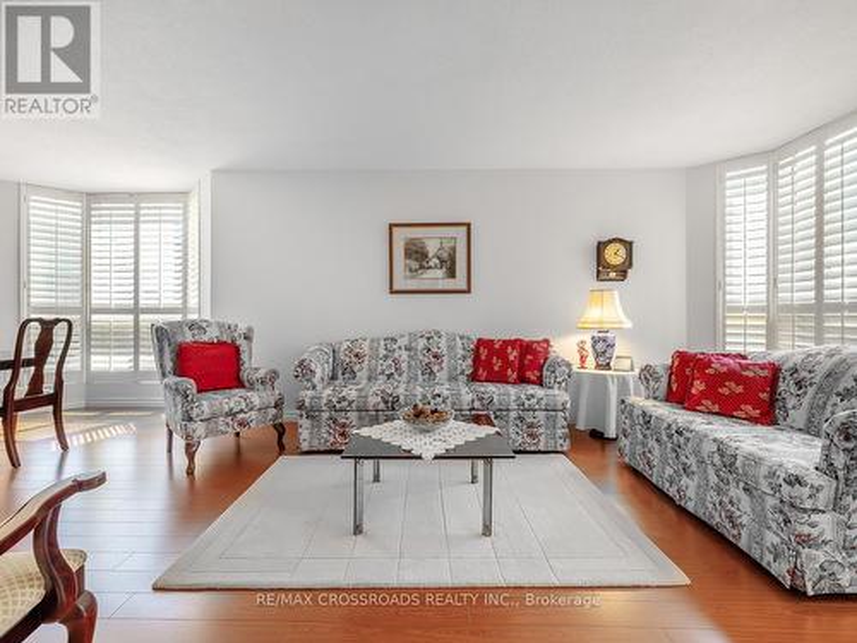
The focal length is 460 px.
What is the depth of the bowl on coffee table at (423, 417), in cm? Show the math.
Opposite edges: (403, 412), (451, 420)
Physical size: about 27.7 cm
Size in the image = sqrt((451 - 403)^2 + (420 - 412)^2) = 49 px
Distance = focal length * physical size / size in the image = 460 * 27.7 / 49 = 260.0 cm
